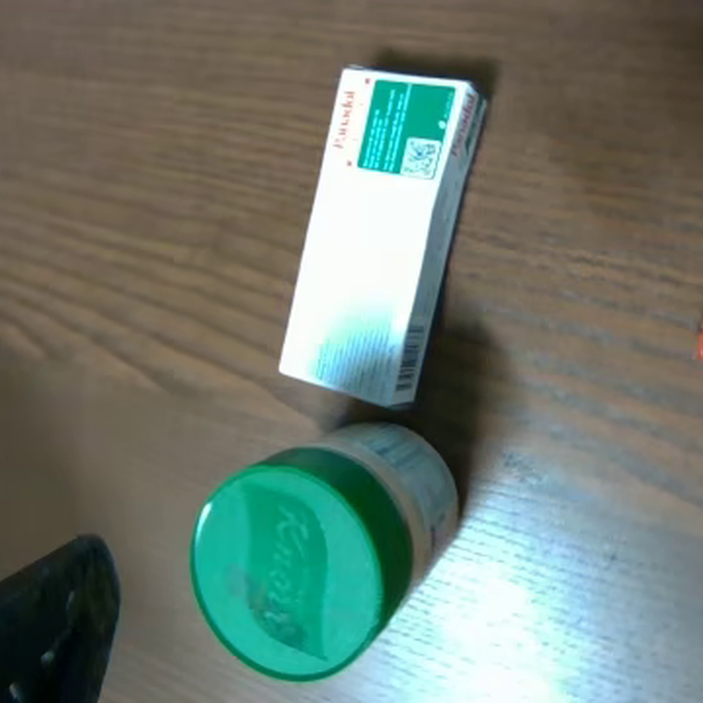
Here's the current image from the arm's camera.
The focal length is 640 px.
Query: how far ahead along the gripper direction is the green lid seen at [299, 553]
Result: 7.0 centimetres or so.
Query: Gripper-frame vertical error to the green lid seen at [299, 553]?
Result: It's 5.9 centimetres down in the gripper's frame.
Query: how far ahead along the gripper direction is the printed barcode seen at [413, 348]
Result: 14.4 centimetres or so.
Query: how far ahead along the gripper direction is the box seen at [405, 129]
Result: 16.9 centimetres or so.
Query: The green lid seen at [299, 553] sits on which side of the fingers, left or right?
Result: Easy: left.
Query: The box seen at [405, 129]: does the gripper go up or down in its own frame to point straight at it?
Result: It's up.
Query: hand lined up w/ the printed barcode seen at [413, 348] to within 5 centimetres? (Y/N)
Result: Y
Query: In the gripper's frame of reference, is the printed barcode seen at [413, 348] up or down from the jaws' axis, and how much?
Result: The gripper should go 2.7 centimetres down.
